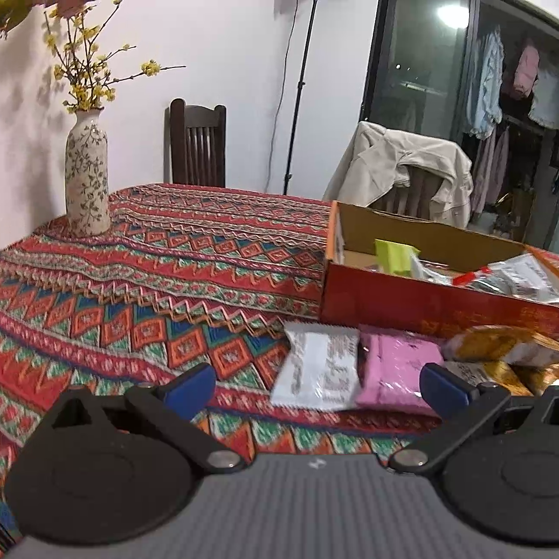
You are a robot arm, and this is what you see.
What's the grasp width for the white packet at (317, 377) in m?
About 0.053m

Could you tell me how far apart the flowered vase at (87, 142) and the box at (357, 296) really are in m?
About 0.418m

Please tell me whether the flowered vase or the beige jacket is farther from the camera.
The beige jacket

